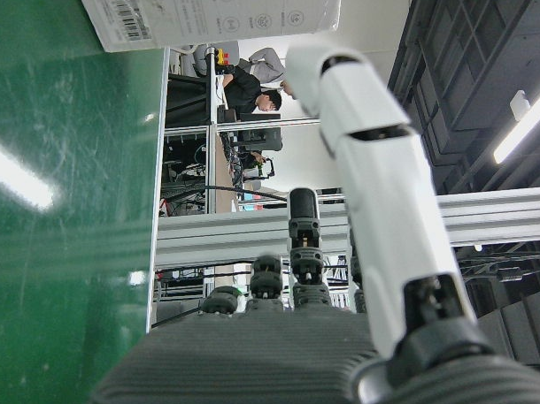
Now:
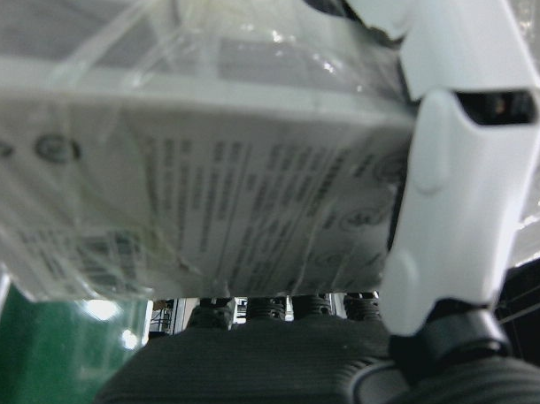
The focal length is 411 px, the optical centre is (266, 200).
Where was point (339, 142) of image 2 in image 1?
out of view
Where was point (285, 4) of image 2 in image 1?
out of view
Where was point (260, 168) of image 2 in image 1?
out of view
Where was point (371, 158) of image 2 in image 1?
out of view
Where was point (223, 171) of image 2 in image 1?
out of view
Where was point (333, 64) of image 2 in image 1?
out of view
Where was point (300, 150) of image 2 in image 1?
out of view
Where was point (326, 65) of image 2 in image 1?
out of view
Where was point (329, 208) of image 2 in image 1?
out of view
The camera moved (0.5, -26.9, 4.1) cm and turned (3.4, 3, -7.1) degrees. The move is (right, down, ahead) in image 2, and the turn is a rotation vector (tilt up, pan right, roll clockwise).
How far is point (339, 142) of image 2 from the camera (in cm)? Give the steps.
In image 1: out of view, so can't triangulate
Estimated depth ~ 13.6 cm
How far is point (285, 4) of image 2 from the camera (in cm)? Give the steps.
In image 1: out of view, so can't triangulate
Estimated depth ~ 15.5 cm
